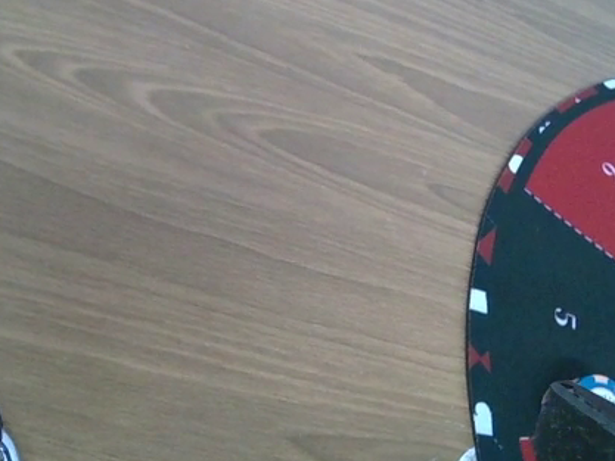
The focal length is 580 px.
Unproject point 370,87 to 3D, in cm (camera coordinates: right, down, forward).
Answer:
(3.6, -8.2, 33.3)

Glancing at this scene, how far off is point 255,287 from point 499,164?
0.566ft

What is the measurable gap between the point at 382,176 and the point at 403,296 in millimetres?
66

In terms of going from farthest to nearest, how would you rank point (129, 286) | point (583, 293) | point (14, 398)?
point (583, 293) > point (129, 286) > point (14, 398)

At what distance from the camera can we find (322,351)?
264mm

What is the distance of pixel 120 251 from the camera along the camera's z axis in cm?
24.5

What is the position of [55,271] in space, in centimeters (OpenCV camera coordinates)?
(-10.4, 1.7, 23.2)

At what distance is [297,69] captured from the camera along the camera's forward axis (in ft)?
1.04

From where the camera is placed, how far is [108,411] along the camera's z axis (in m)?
0.22

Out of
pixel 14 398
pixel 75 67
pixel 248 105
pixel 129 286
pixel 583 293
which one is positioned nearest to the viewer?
pixel 14 398

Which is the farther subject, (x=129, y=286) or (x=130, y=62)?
(x=130, y=62)

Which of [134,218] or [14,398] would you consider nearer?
[14,398]

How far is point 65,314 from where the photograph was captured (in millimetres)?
227

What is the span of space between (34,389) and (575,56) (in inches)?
15.65

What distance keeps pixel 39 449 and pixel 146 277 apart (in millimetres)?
78

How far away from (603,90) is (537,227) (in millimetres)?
138

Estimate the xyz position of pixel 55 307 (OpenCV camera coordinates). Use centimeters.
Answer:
(-10.2, 3.1, 22.7)

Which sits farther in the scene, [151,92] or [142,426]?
[151,92]

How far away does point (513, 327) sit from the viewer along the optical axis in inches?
12.00

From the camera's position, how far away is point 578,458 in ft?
0.28

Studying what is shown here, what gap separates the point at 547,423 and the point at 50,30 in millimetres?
272

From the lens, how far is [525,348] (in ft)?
0.99

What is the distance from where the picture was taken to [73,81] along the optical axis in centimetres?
26.5
